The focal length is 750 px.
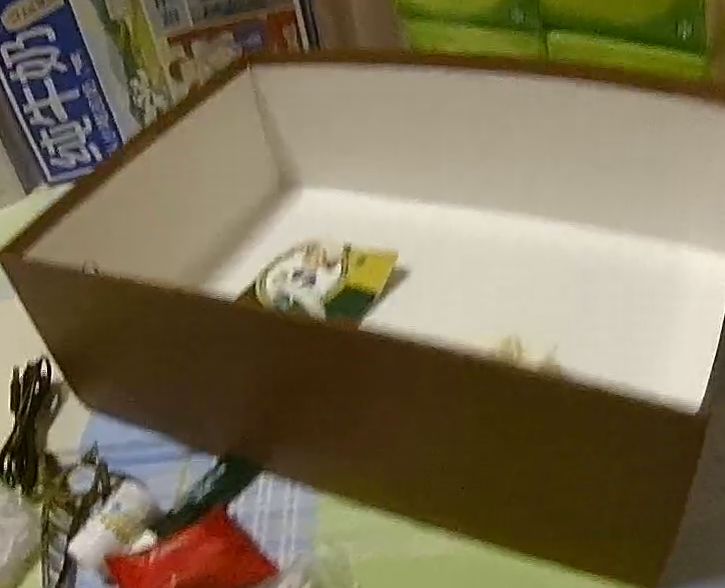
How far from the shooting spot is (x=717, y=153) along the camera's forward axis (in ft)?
1.28

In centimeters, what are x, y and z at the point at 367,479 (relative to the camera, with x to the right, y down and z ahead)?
(0.2, 8.1, 32.3)

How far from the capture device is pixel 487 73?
0.44m

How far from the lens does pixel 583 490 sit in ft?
0.83

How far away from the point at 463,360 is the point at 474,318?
0.18 meters

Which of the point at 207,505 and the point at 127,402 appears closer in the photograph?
the point at 207,505

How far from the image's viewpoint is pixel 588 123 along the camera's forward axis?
423 millimetres

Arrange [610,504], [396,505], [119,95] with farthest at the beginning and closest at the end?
[119,95]
[396,505]
[610,504]

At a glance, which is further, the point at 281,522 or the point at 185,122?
the point at 185,122

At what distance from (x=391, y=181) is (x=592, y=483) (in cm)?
31.9

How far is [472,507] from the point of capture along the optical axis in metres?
0.30

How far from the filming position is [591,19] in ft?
1.67

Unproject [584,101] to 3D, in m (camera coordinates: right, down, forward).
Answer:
(0.127, -0.116, 0.416)

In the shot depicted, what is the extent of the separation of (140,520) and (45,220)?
16.9 centimetres

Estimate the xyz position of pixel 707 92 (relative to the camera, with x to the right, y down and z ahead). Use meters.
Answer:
(0.186, -0.118, 0.372)

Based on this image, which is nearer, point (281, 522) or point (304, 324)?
point (304, 324)

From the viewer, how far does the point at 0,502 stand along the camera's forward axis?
359 millimetres

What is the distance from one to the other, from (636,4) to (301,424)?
378mm

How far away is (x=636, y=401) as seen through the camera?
214 millimetres

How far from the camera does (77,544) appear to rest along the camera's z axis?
1.063 feet

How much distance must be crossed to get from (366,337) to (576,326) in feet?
0.62

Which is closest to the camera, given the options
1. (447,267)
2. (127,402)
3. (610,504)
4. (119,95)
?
(610,504)

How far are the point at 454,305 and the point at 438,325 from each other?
0.02 m
